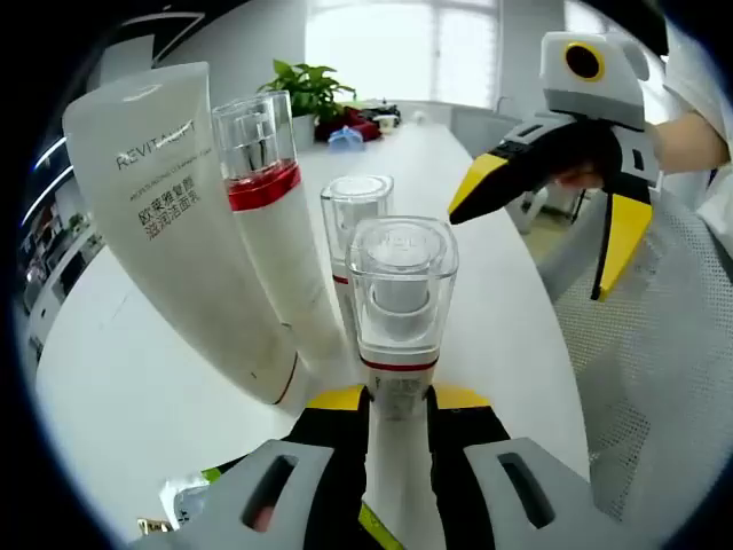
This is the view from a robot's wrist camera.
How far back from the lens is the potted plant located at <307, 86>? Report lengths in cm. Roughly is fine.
Along the camera's viewing axis, the potted plant located at <307, 86> is 60 cm out.

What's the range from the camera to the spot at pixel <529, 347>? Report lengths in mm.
The distance between the lens and the spot at pixel <529, 347> is 170 mm.

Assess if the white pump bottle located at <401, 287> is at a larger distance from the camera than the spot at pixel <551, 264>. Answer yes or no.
no

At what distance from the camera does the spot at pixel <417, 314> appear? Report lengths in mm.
The range from the camera to the spot at pixel <417, 314> is 65 mm.

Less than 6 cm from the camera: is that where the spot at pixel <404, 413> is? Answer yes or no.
no

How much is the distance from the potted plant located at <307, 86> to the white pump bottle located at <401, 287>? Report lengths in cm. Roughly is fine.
The Euclidean distance from the potted plant located at <307, 86> to the white pump bottle located at <401, 287> measures 92 cm.

